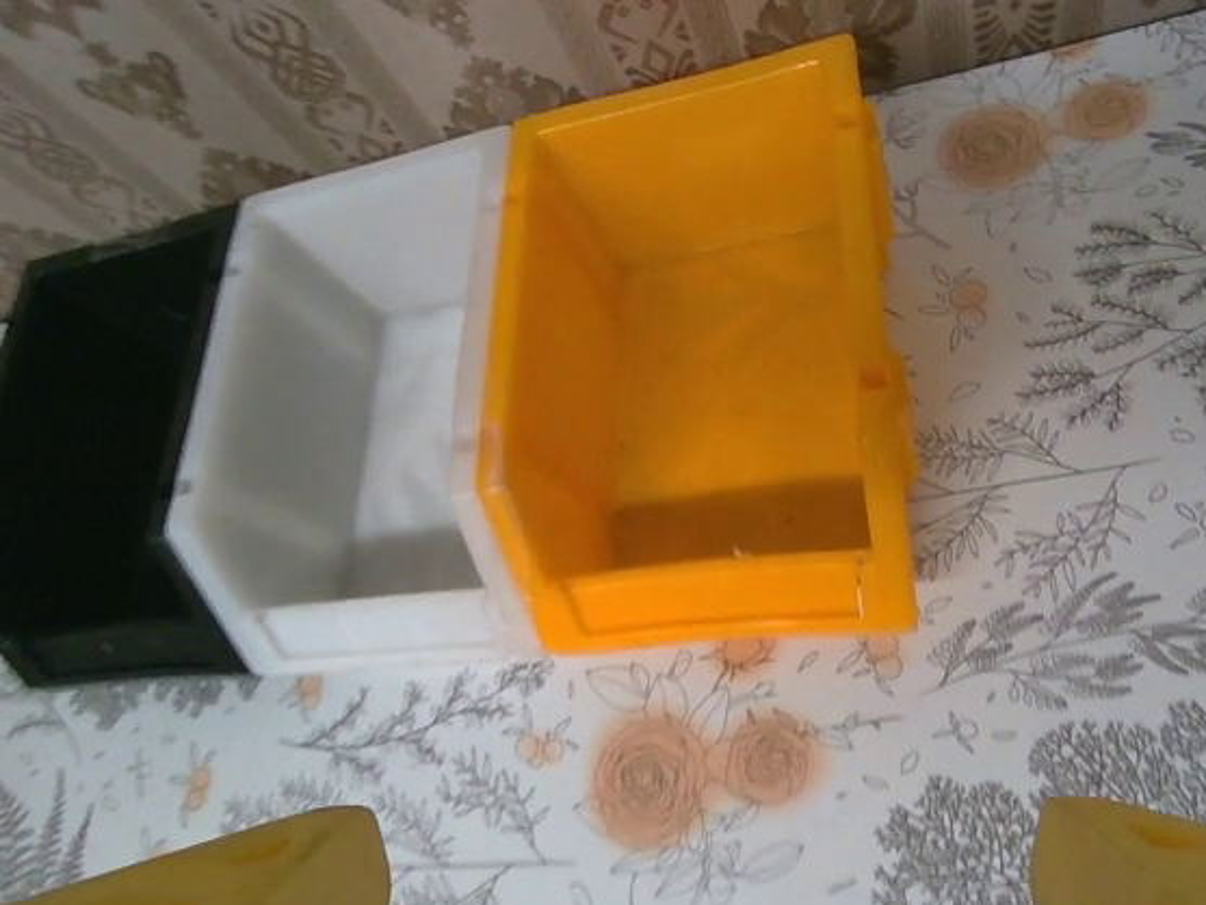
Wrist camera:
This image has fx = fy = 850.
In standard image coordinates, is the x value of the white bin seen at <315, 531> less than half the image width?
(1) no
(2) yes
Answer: 2
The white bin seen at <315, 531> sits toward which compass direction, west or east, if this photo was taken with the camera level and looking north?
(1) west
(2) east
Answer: 1
